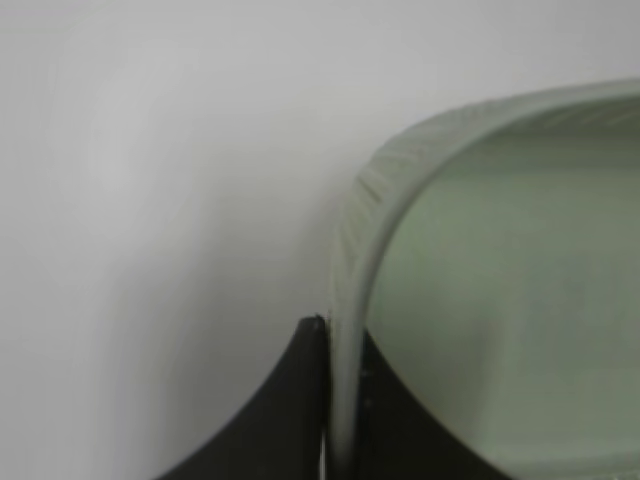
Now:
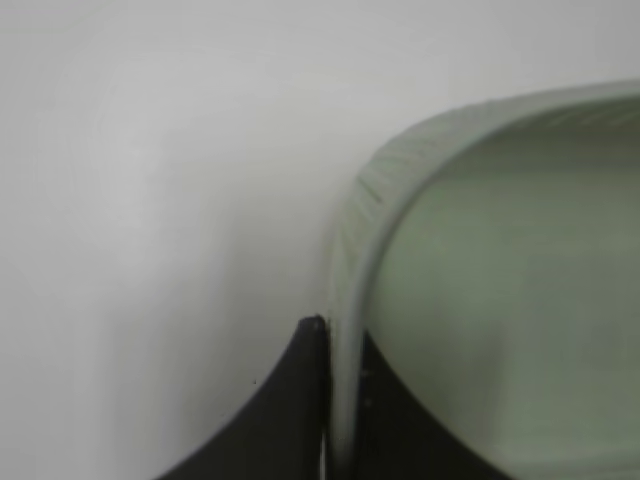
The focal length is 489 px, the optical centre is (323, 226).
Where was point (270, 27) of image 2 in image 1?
[303, 80]
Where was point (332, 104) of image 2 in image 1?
[351, 155]
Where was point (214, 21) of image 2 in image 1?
[253, 69]
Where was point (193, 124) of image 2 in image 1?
[224, 161]
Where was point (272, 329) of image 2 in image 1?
[274, 352]
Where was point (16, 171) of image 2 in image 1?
[58, 189]
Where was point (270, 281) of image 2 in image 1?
[277, 309]
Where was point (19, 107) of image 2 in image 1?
[66, 131]
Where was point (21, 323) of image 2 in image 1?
[49, 328]
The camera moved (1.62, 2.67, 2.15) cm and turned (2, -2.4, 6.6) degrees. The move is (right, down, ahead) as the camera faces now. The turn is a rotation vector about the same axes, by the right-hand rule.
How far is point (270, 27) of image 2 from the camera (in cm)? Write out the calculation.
In image 1: (303, 80)
Lens distortion: small
With the camera's turn undone = (303, 80) rotated by (-2, 2.4, -6.6) degrees = (308, 101)
Parallax in y = 101 − 27 = 74 px
Pixels from centre = 101 − 226 = -125 px
Depth = (focal length × move down − pixels from centre × move ahead) / parallax = (489 × 2.67 − (-125) × 2.15) / 74 = (1305.63 − (-268.75)) / 74 = 1574.38 / 74 = 21.3 cm
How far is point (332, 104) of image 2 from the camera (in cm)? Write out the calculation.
In image 1: (351, 155)
Lens distortion: small
With the camera's turn undone = (351, 155) rotated by (-2, 2.4, -6.6) degrees = (364, 168)
Parallax in y = 168 − 104 = 64 px
Pixels from centre = 168 − 226 = -58 px
Depth = (focal length × move down − pixels from centre × move ahead) / parallax = (489 × 2.67 − (-58) × 2.15) / 64 = (1305.63 − (-124.7)) / 64 = 1430.33 / 64 = 22.3 cm
